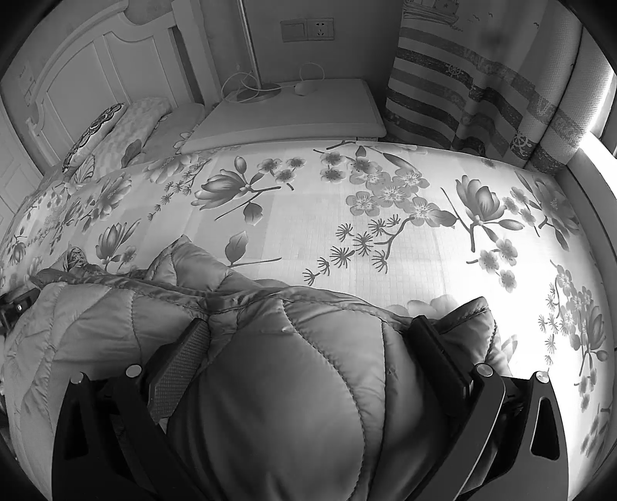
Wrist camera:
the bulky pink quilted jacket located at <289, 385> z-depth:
2.8 inches
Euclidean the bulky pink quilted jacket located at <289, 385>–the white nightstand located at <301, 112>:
24.6 inches
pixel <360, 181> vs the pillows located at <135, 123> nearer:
pixel <360, 181>
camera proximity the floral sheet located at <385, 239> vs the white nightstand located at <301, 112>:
the floral sheet
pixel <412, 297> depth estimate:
5.1 inches
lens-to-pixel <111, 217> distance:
7.7 inches
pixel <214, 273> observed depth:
5.0 inches
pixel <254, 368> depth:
3.0 inches
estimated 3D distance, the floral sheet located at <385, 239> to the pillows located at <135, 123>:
36.8 inches
